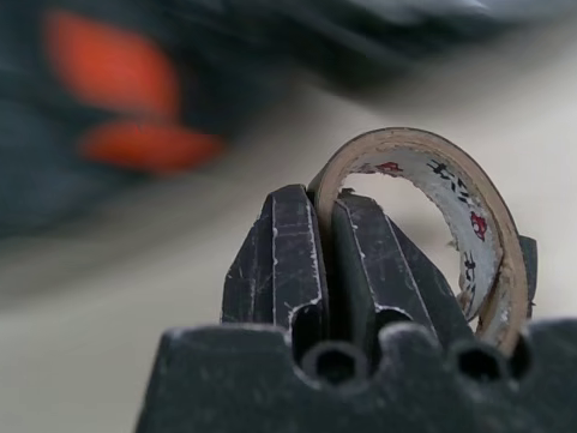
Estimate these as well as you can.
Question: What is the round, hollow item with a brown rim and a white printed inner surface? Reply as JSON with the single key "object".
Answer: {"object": "tape roll"}

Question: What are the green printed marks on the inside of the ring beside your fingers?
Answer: They're red and black, not green.

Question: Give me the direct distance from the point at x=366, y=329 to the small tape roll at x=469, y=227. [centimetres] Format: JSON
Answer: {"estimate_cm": 6.3}

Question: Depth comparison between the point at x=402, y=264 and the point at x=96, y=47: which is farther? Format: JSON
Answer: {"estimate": "point at x=96, y=47"}

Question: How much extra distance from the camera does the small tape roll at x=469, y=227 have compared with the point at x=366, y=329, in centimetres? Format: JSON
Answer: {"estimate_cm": 5.2}

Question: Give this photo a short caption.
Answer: Dark gripper jaws at a tape roll

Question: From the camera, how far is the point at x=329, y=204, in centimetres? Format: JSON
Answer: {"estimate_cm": 9.8}

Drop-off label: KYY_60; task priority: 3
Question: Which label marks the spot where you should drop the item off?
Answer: The drop-off label is KYY_60.

